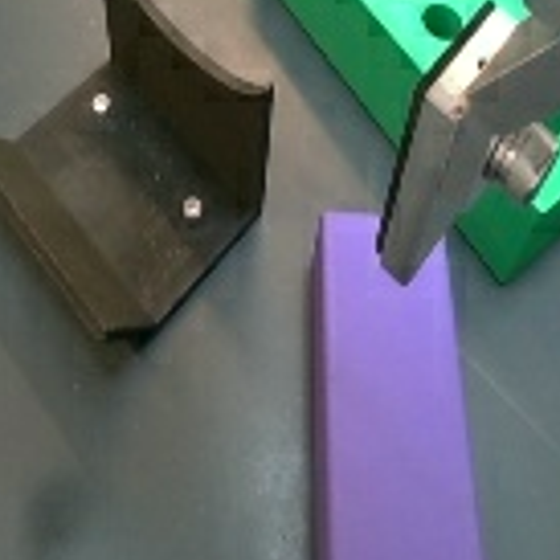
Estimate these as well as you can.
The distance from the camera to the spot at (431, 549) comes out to 9.8 inches.
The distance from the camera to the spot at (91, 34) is 15.1 inches.
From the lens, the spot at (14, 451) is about 11.1 inches away.
